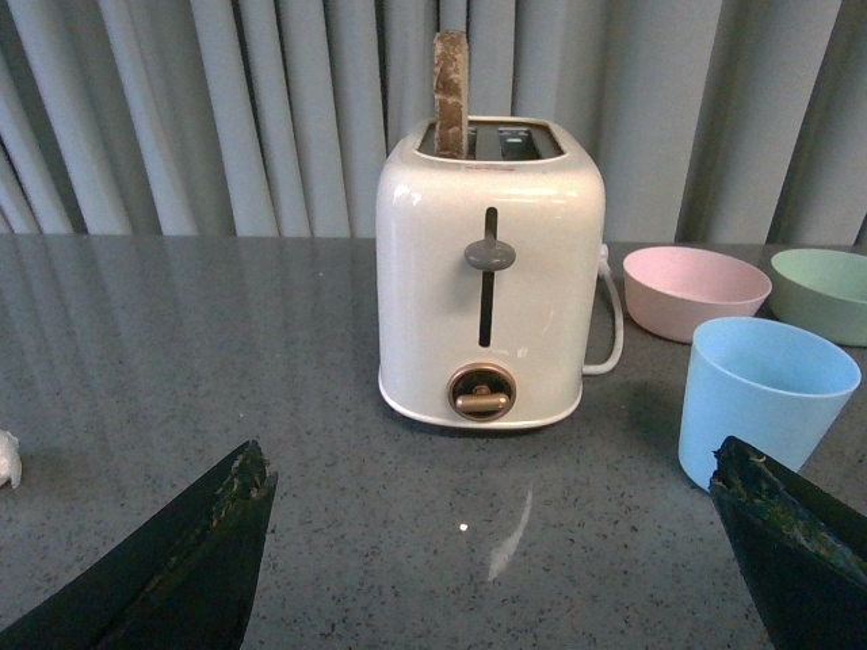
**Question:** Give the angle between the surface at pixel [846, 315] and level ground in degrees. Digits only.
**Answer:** 81

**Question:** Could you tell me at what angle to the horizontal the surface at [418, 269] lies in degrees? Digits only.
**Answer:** 87

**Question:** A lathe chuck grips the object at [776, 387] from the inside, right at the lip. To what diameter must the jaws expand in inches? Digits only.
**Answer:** 3

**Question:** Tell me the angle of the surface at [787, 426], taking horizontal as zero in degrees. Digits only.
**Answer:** 85

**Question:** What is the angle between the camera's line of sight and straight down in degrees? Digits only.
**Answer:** 61

